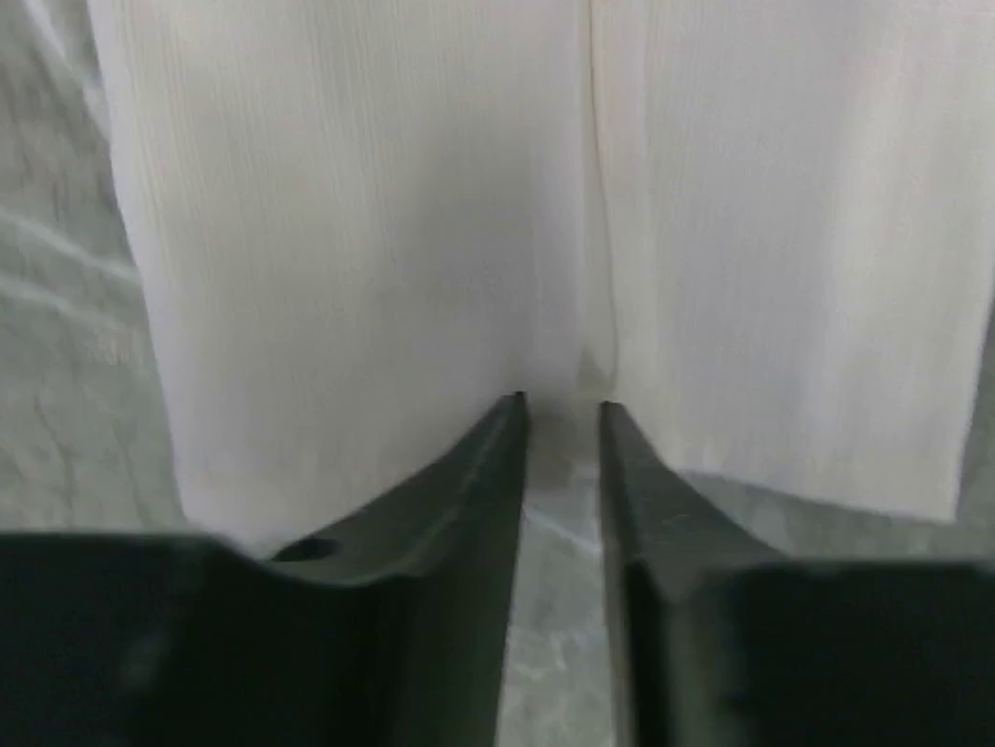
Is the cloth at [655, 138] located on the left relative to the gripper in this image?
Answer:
No
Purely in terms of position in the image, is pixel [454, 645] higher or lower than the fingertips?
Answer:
Pixel [454, 645] is lower in the image.
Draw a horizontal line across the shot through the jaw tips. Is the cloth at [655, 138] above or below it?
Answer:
The cloth at [655, 138] appears above the jaw tips in the shot.
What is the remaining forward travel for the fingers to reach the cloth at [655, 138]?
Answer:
Looks like 4.1 centimeters.
